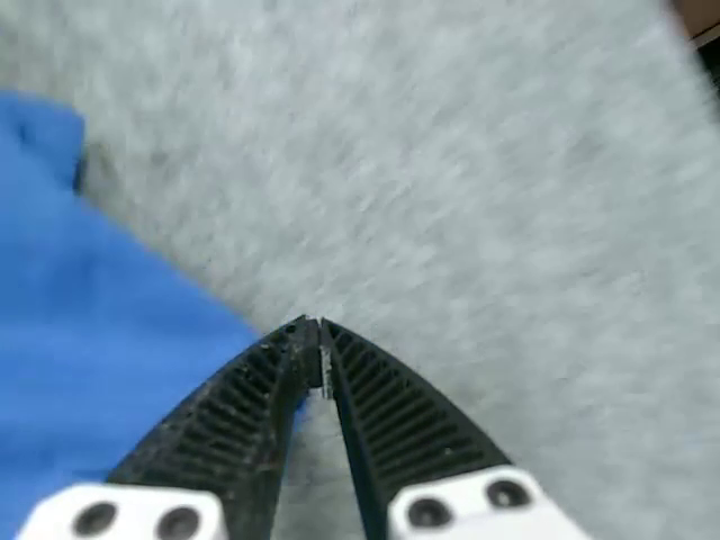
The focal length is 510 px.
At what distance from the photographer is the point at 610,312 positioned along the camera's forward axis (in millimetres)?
187

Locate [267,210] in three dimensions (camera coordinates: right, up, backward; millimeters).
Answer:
(-26, 16, -152)

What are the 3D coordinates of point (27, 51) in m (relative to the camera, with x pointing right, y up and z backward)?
(-0.088, 0.057, -0.137)

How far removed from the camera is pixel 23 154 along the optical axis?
4.94 inches

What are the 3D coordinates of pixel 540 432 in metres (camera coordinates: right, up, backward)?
(0.063, -0.057, -0.172)

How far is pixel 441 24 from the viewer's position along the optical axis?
0.583ft

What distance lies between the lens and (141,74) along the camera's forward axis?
0.14m

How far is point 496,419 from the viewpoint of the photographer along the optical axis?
0.17 meters

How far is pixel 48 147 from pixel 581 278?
171mm

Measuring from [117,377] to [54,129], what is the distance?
0.07 meters

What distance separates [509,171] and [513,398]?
3.06 inches

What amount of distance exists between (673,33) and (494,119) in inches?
3.93

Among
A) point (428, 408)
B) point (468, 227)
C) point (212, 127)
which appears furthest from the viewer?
point (468, 227)

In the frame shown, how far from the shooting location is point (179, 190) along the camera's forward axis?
0.14 meters

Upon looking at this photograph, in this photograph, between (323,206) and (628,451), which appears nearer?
(323,206)

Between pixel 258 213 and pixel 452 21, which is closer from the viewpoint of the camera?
pixel 258 213

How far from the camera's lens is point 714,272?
0.21 meters

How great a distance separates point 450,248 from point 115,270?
10.1 centimetres

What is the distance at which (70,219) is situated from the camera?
0.420 ft

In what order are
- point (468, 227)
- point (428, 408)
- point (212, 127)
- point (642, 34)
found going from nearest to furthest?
point (428, 408)
point (212, 127)
point (468, 227)
point (642, 34)

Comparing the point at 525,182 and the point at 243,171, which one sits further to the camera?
the point at 525,182

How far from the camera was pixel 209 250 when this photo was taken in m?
0.14

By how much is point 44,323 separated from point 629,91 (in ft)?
0.70
